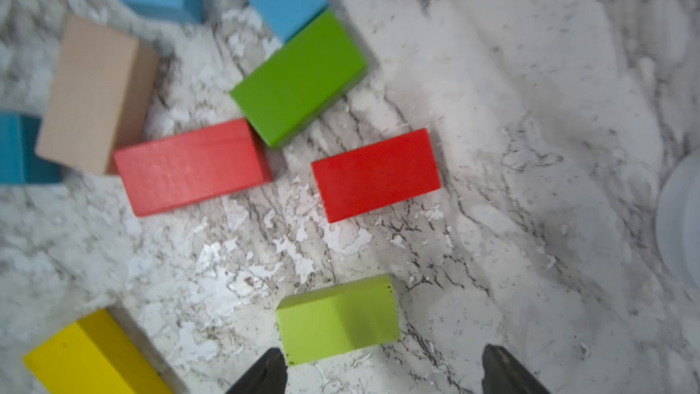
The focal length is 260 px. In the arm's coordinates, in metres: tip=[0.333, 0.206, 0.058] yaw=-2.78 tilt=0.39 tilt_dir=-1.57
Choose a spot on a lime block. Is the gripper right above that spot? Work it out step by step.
Lime block: at (338, 319)
Spot straight below the gripper: (368, 311)
Offset right in the picture: about -0.015 m
Offset up in the picture: about -0.003 m
Picture right, in the arm's axes = (cos(yaw), sin(yaw)) = (cos(-2.78), sin(-2.78)) = (-0.935, -0.354)
Picture up, in the arm's axes = (-sin(yaw), cos(yaw)) = (0.354, -0.935)
Move = offset right * picture right + offset up * picture up = -0.015 * (-0.935, -0.354) + (-0.003) * (0.354, -0.935) = (0.013, 0.008) m
Target = tip + move = (0.333, 0.206) + (0.013, 0.008) = (0.346, 0.214) m
Distance to move = sqrt(0.013^2 + 0.008^2) = 0.015 m
Lined up (within 0.02 m)? 0.015 < 0.02, so yes
